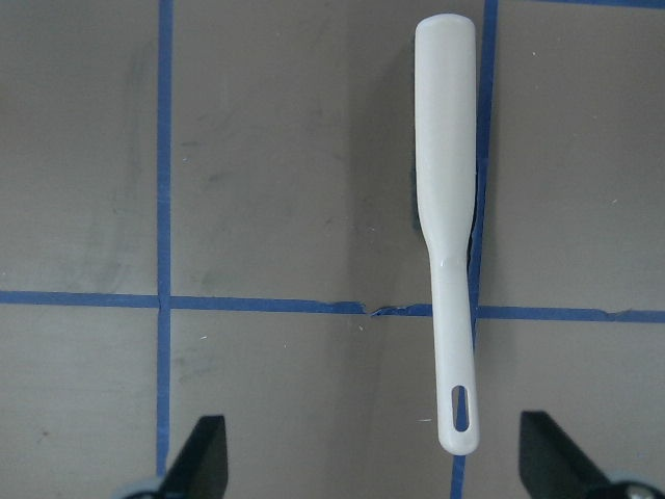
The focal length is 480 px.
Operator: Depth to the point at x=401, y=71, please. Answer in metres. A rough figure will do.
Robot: 0.35
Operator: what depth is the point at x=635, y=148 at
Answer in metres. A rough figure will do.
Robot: 0.36
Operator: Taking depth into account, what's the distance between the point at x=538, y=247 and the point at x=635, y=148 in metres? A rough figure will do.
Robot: 0.10
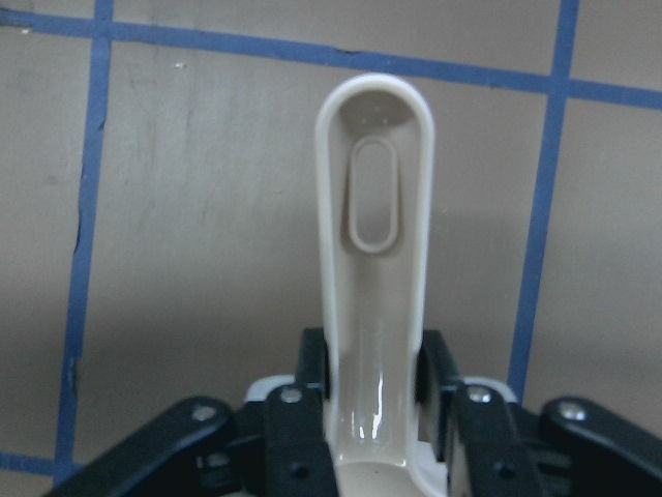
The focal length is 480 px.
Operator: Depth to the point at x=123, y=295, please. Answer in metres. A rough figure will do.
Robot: 0.25
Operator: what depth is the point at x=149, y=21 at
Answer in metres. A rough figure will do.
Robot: 0.25
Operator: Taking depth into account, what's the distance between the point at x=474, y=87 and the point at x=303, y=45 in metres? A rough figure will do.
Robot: 0.09
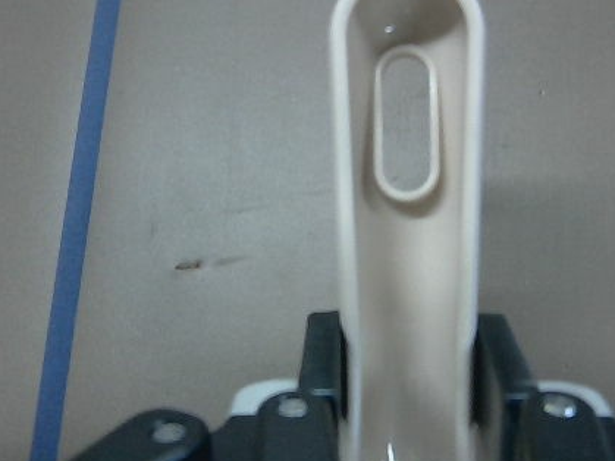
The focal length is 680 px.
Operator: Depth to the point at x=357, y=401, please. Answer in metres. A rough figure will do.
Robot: 0.14
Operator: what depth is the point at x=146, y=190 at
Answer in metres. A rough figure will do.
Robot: 0.25
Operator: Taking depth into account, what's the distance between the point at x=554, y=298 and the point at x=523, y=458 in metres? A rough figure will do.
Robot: 0.13
